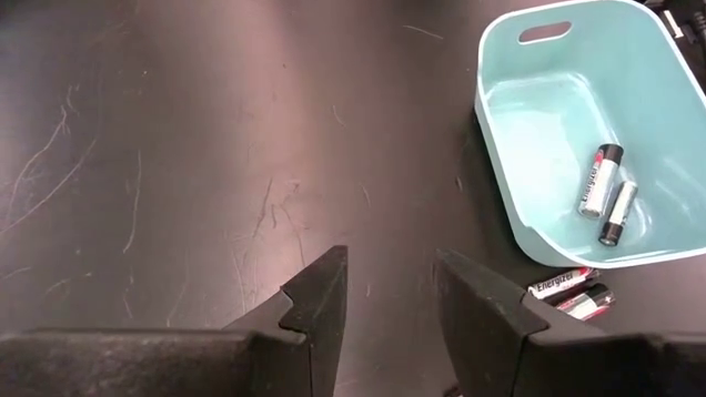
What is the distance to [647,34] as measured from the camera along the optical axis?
212 millimetres

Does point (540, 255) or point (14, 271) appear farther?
point (14, 271)

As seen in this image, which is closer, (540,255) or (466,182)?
(540,255)

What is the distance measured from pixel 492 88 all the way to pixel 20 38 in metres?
0.424

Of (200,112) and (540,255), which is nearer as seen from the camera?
(540,255)

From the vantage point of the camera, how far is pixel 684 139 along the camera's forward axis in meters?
0.199

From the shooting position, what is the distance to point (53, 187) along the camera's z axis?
11.05 inches

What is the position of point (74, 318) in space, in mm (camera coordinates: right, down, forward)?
(-191, 83, 246)

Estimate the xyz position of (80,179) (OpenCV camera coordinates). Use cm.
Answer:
(-21.3, -1.5, 28.1)

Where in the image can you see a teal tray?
(521,210)

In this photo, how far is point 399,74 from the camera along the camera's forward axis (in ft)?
0.935

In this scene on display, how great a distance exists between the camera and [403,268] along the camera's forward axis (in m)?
0.236

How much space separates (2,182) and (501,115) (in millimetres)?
391

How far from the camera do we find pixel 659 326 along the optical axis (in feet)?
0.691

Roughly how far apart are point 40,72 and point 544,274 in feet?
1.449

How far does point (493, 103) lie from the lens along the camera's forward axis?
26.4 cm

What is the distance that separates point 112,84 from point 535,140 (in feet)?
1.130

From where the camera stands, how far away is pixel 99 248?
0.260 metres
